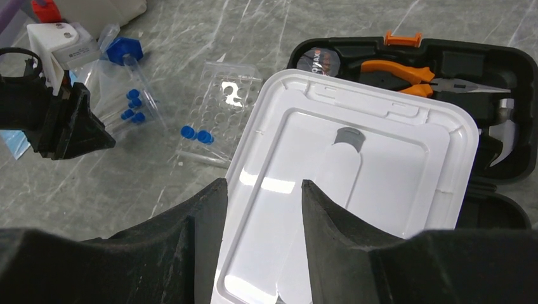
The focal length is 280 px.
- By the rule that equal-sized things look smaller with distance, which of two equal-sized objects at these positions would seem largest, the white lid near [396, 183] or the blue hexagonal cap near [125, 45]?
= the white lid
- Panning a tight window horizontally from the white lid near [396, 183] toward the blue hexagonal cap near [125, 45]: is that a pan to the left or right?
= left
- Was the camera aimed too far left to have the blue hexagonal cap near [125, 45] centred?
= no
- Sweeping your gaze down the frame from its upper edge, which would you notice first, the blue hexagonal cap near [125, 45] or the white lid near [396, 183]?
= the blue hexagonal cap
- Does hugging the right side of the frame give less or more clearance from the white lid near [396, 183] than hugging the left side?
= less
